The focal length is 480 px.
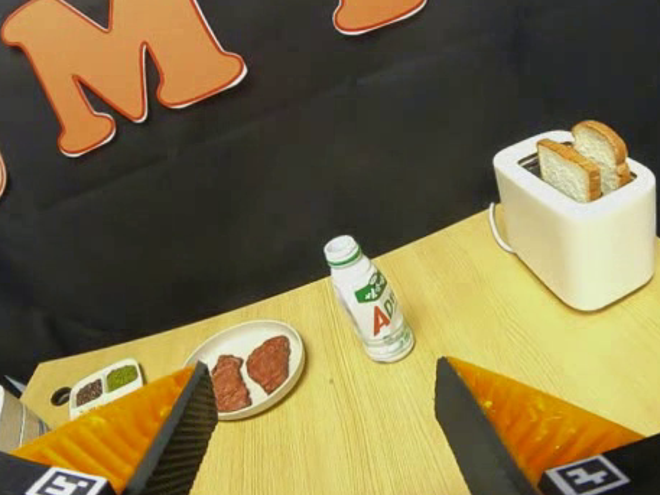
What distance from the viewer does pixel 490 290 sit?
23.35 inches

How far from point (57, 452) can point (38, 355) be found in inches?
47.43

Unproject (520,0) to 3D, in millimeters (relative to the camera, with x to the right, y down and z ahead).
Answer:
(330, -453, 632)

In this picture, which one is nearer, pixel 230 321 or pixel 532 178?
pixel 532 178

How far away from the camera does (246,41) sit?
0.647m

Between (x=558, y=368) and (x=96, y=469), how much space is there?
1.519ft

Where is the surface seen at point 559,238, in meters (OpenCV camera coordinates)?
(0.235, -0.001, 0.440)

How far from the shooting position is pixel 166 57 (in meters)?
0.644

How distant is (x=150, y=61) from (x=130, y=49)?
0.041m

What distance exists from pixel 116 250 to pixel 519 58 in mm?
845

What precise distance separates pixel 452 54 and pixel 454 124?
0.138 m

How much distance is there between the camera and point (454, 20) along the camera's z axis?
25.70 inches

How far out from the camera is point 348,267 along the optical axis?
1.619ft

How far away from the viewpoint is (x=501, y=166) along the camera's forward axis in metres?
0.533

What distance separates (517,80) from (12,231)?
1.037 m

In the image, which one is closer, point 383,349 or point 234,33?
point 383,349

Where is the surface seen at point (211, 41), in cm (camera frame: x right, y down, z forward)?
(-18.5, -35.7, 63.8)

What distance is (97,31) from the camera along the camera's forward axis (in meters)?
0.604

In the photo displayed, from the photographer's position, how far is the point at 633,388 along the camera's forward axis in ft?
1.195

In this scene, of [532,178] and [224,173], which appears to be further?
[224,173]

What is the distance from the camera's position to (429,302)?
0.632m

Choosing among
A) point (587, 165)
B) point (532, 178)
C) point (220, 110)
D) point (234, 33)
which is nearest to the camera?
point (587, 165)

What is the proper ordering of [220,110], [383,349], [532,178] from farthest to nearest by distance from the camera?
[220,110] → [383,349] → [532,178]
